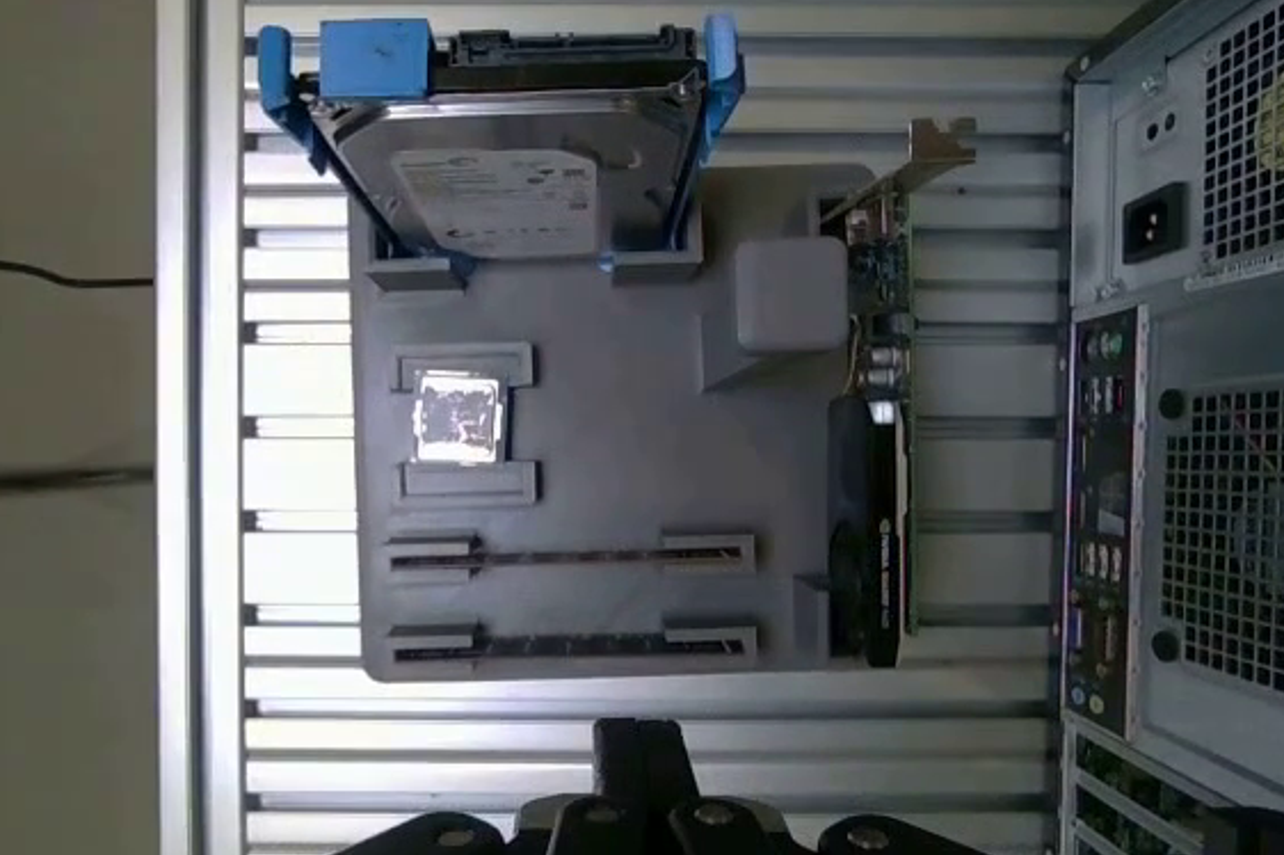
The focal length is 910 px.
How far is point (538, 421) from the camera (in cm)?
36.6
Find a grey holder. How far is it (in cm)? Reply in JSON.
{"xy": [757, 462], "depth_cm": 36.5}
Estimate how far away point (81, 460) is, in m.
1.170
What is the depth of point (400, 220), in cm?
30.6
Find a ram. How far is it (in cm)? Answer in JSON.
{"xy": [572, 641], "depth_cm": 36.8}
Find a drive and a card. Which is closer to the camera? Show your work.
Drive: at (506, 174), depth ≈ 26.5 cm
Card: at (871, 533), depth ≈ 29.7 cm
Compare the depths: 26.5 < 29.7
Answer: drive
